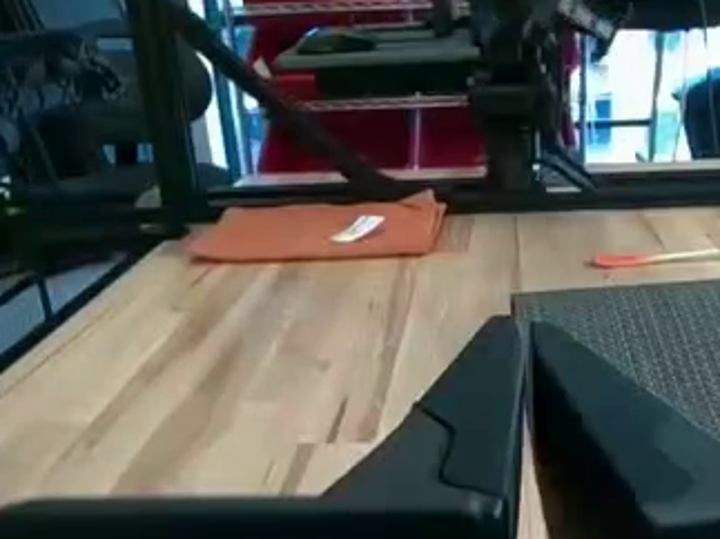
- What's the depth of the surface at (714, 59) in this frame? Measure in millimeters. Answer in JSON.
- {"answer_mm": 3159}
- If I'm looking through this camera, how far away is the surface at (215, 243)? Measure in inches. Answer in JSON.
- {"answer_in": 28.8}
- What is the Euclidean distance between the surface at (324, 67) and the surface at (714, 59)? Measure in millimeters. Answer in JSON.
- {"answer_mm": 2791}
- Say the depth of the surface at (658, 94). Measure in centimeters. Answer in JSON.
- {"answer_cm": 318.3}
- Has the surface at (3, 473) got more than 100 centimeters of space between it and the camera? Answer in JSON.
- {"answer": false}
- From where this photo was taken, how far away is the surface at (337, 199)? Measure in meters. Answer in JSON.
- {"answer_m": 0.805}
